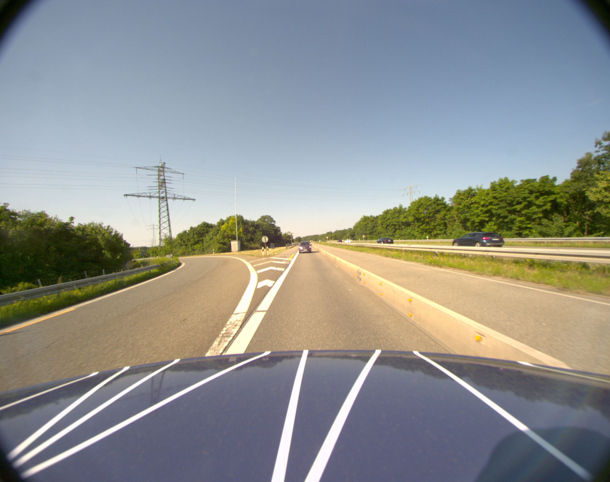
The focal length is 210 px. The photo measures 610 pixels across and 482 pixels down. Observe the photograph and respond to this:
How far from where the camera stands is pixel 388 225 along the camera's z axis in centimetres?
6261

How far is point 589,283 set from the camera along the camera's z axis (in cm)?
552

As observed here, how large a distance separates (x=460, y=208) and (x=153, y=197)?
8598cm

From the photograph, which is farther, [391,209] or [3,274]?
[391,209]

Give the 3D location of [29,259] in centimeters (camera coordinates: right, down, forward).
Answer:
(-1425, 83, 1103)

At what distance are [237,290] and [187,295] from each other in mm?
1788

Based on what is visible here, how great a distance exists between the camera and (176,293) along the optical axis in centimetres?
825

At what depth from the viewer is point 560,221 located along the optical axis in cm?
2118

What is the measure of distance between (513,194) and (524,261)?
82.0 ft

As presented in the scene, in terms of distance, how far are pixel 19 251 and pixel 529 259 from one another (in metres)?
23.7

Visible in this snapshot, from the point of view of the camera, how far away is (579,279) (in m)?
5.73

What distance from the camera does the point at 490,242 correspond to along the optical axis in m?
17.0

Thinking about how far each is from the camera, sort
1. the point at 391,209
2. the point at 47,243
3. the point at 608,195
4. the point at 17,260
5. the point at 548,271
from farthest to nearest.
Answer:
1. the point at 391,209
2. the point at 608,195
3. the point at 47,243
4. the point at 17,260
5. the point at 548,271

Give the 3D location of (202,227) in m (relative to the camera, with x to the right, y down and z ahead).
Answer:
(-34.36, -5.21, 71.01)

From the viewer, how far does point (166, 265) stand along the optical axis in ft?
62.4

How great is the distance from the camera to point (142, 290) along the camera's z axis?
32.1 ft

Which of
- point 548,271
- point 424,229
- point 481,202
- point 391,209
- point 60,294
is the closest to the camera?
point 548,271

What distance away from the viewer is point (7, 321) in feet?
18.6

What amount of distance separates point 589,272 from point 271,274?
1117 cm

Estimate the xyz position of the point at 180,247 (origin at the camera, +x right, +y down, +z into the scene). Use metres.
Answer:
(-36.61, 1.16, 62.26)

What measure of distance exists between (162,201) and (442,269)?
276 ft

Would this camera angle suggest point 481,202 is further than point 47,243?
Yes

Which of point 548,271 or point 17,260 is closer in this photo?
point 548,271
